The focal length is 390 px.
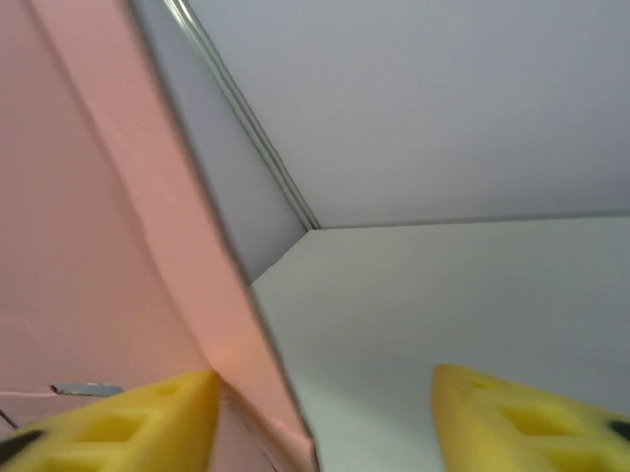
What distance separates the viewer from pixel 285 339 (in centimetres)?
59.0

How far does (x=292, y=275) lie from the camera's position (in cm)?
77.6

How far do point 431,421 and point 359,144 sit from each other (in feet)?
1.552

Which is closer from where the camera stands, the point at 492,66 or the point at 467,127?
the point at 492,66

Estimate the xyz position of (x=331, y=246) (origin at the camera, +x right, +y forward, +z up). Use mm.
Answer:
(29, 795, -22)

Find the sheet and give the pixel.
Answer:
[89,246]

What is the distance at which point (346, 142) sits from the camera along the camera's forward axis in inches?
27.87

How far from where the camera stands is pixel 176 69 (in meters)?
0.779

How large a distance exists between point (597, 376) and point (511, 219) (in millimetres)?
293

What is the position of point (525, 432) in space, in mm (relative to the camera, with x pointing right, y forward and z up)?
(40, 73, -38)

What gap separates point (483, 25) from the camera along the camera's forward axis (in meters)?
0.438

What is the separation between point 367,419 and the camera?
0.392m

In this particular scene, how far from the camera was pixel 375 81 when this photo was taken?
1.918 ft

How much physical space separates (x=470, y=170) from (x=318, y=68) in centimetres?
30.2

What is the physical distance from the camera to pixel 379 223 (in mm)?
782

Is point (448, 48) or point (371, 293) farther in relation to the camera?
point (371, 293)

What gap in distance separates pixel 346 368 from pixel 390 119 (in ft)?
1.250

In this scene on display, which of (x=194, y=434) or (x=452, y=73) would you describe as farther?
(x=452, y=73)
